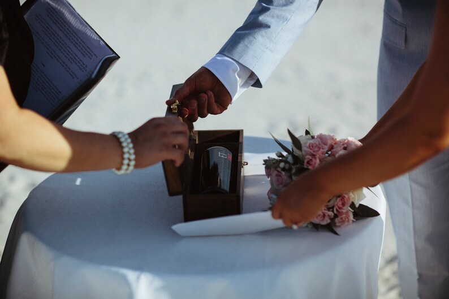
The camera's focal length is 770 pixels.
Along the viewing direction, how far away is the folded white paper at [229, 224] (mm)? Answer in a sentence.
Measured from the camera, the folded white paper at [229, 224] is 1248 mm away.

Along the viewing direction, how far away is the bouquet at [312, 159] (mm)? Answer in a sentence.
Measured from the camera, the bouquet at [312, 159] is 1300 mm away.

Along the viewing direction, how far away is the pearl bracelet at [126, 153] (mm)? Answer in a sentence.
Measured from the camera, the pearl bracelet at [126, 153] is 1246 mm away.

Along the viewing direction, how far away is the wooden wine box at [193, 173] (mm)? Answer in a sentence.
Measured from the camera, the wooden wine box at [193, 173] is 1381 mm away.

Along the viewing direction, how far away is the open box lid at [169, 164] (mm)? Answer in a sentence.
Measured from the camera, the open box lid at [169, 164] is 1282 mm away.

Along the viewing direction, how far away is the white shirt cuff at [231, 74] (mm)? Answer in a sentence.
Measured from the camera, the white shirt cuff at [231, 74] is 1613 mm away.

